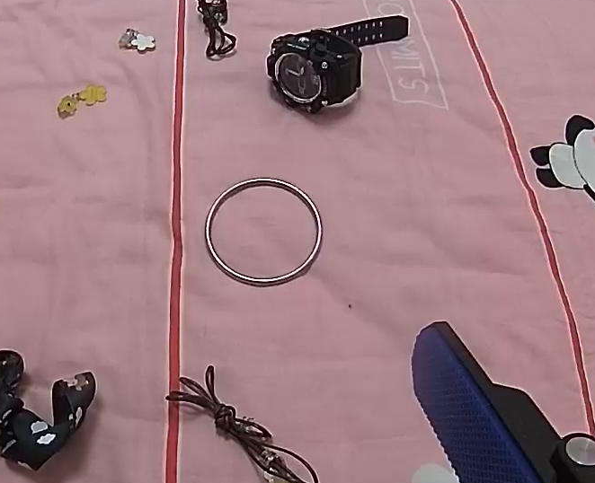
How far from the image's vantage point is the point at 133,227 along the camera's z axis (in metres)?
0.333

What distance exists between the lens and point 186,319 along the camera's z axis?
0.309 meters

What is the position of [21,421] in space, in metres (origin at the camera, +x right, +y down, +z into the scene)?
(-0.141, 0.100, 0.255)

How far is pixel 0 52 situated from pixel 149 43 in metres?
0.133

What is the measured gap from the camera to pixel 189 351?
0.300m

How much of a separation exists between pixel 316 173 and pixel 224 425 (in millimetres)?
173

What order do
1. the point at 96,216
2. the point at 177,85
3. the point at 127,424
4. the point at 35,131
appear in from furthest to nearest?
the point at 177,85 > the point at 35,131 > the point at 96,216 > the point at 127,424

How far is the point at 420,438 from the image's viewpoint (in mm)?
287

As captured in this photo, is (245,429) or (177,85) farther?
(177,85)

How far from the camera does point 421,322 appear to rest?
32.1 cm

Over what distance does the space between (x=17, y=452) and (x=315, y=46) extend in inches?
12.21

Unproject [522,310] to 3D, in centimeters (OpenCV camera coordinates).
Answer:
(14.4, 4.5, 32.8)

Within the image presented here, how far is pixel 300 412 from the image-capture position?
0.290 metres

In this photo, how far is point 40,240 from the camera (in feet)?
1.058

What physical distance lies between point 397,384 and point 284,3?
0.327m

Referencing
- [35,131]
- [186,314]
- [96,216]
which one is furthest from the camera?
[35,131]

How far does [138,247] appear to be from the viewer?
32.8cm

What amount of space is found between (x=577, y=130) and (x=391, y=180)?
0.181 metres

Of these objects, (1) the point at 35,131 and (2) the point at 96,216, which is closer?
(2) the point at 96,216

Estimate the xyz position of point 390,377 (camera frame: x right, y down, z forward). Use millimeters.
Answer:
(54, 77, 304)

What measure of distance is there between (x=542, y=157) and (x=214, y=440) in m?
0.304

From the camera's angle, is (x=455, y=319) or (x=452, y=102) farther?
(x=452, y=102)

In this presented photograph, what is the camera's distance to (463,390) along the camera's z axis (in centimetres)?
9.9
